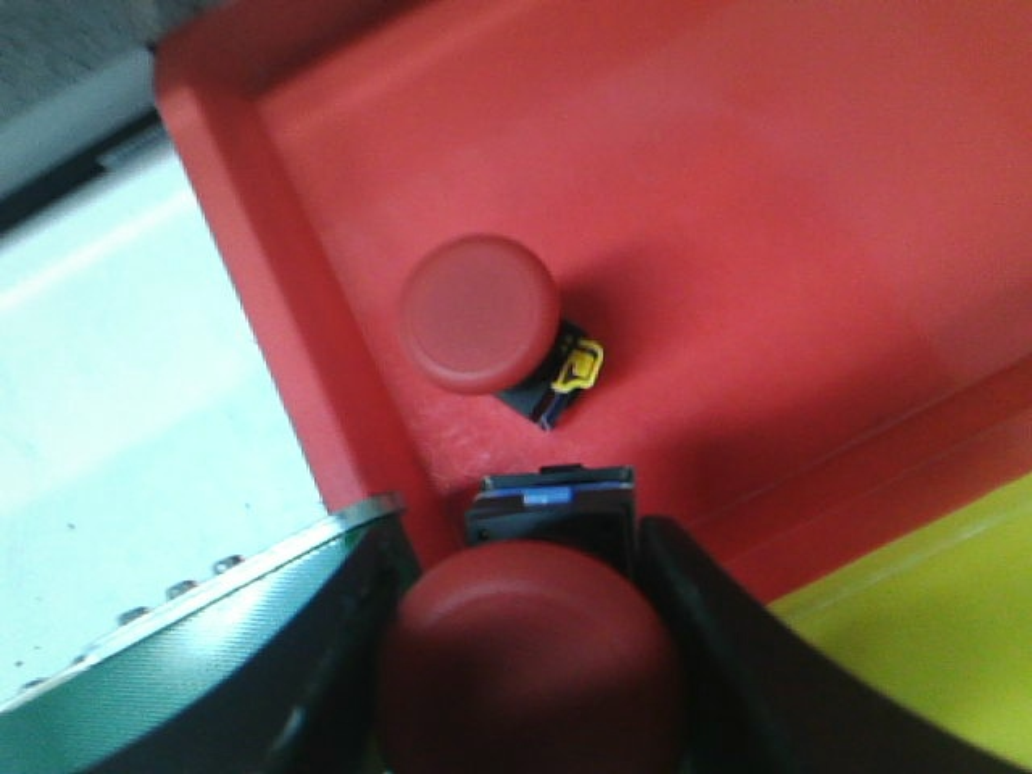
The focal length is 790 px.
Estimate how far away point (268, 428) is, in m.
0.271
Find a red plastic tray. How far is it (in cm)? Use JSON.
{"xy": [771, 197], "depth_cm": 25.0}
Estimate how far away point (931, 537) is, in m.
0.221
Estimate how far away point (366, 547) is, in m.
0.105
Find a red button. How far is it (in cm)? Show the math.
Position in the image: (481, 297)
Endpoints: (400, 314), (558, 314)
Apparent span = 558 - 400 = 158 px
Real span ≈ 3.7 cm
Depth = focal length · real span / apparent span = 790 · 3.7 / 158 = 18.5 cm
